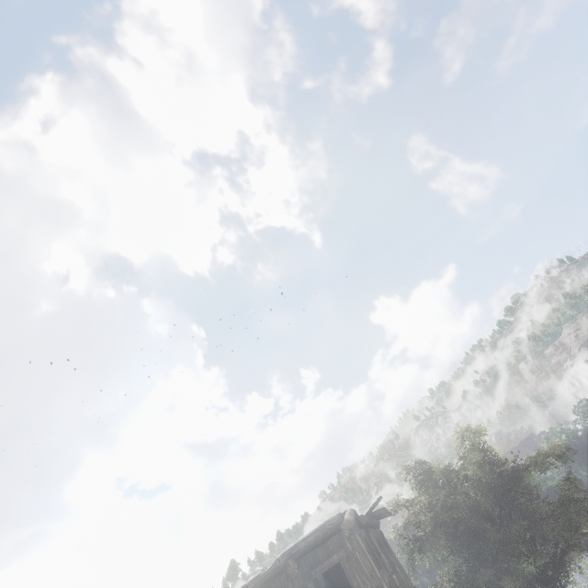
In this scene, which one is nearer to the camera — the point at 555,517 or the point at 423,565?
the point at 555,517

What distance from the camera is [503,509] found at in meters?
19.4

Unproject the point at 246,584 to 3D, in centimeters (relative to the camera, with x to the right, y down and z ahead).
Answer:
(-165, 1015, 1027)

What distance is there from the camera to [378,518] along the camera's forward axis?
14.3 meters

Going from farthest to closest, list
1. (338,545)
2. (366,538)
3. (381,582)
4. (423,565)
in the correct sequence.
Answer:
(423,565) > (366,538) > (338,545) > (381,582)

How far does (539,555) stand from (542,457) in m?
5.20

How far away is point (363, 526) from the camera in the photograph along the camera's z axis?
38.8 feet

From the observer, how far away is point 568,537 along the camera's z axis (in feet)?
52.6

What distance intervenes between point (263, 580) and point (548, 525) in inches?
692

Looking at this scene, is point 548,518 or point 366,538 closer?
point 366,538

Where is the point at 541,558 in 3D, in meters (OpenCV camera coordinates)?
(14.13, 15.08, 16.78)

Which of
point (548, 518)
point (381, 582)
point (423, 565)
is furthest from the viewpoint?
point (423, 565)

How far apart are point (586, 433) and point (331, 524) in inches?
2387

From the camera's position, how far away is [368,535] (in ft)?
38.0

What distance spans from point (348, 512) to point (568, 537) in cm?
1575

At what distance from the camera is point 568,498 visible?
17.3m

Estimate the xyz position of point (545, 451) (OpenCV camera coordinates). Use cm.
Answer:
(1696, 1064, 1984)

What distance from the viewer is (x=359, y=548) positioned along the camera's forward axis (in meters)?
9.81

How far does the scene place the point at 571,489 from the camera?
57.8 feet

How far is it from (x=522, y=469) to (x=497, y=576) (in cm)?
616

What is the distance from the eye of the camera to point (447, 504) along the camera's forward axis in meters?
19.0

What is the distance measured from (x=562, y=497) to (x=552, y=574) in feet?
14.3
